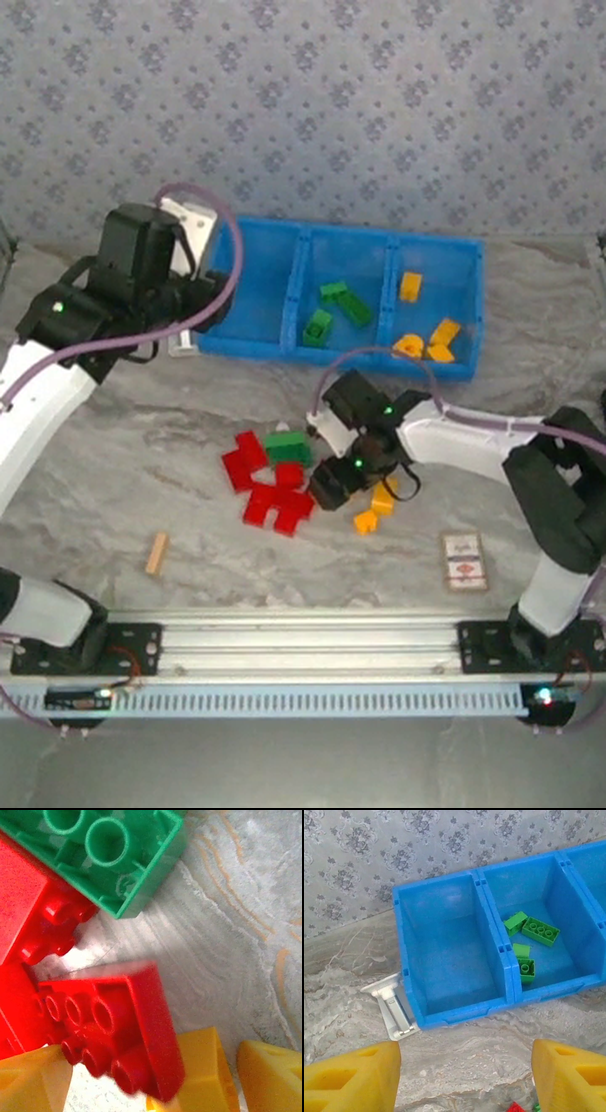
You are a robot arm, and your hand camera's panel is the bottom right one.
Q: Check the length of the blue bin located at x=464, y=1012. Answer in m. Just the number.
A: 0.247
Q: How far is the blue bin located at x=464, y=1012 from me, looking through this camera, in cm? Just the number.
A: 37.9
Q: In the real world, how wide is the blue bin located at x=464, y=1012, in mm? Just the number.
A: 148
